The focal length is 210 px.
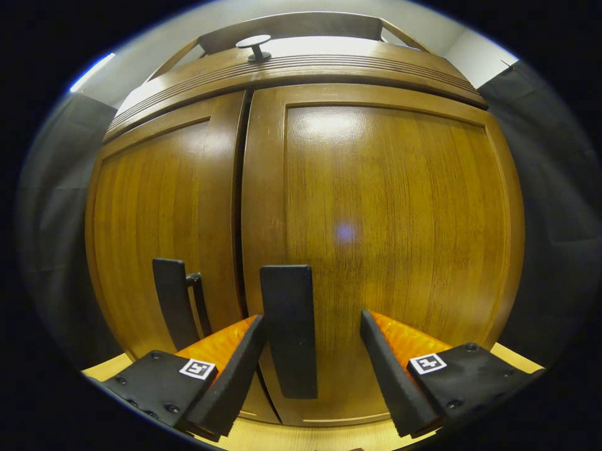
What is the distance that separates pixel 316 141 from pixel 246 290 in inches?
5.48

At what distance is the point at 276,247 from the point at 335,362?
0.127 m

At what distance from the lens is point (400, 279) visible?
0.130 metres

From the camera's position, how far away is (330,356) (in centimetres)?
13.4

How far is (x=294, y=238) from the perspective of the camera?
0.457ft

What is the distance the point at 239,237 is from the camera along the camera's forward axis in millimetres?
145

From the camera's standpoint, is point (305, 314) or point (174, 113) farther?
point (174, 113)

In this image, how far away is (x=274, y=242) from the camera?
139 millimetres

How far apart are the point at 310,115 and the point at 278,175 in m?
0.064

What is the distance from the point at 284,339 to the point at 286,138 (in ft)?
0.537

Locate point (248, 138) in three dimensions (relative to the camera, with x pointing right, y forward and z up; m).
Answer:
(-0.043, 0.144, 0.080)

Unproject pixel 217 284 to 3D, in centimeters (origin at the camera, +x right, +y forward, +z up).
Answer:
(-6.6, 14.1, -5.2)

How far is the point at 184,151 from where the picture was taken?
0.150 m

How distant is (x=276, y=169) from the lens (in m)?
0.141

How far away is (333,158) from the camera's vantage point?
0.450 ft

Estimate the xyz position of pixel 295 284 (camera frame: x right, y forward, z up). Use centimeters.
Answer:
(-0.3, 11.5, -4.0)

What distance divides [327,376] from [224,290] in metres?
0.131

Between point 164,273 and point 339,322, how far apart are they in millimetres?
136

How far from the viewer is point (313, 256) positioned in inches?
5.42
